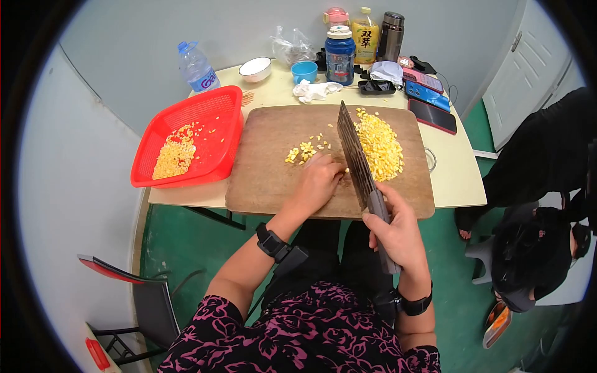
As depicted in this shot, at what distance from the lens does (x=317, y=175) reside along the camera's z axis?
31.6cm

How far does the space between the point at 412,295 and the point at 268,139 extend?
427 millimetres

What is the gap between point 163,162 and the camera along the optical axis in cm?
46.0

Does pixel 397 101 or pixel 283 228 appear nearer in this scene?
pixel 283 228

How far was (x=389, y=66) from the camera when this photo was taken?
1.639 ft

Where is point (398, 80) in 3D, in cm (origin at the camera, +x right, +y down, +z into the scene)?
(27.9, -34.3, 49.6)

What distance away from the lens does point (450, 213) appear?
1.048m

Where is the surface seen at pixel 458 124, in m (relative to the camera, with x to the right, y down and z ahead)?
(0.455, -0.195, 0.434)

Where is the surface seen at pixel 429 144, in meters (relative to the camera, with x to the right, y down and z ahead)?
(0.303, -0.111, 0.411)

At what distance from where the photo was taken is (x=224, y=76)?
633mm

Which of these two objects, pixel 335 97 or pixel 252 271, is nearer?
pixel 252 271

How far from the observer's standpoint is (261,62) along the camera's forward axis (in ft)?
1.704

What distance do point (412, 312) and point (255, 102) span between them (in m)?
0.644

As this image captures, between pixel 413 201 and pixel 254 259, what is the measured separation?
12.56 inches

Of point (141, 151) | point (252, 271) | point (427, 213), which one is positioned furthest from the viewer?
point (141, 151)

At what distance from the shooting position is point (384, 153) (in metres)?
0.371

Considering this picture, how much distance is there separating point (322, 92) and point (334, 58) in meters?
0.109

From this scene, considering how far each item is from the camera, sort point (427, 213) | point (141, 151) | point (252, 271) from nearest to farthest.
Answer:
1. point (252, 271)
2. point (427, 213)
3. point (141, 151)

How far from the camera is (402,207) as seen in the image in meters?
0.228

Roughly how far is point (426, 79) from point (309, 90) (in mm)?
430

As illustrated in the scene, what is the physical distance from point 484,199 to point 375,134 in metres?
0.361

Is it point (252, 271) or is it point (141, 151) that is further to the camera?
point (141, 151)

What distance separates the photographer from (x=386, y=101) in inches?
19.18
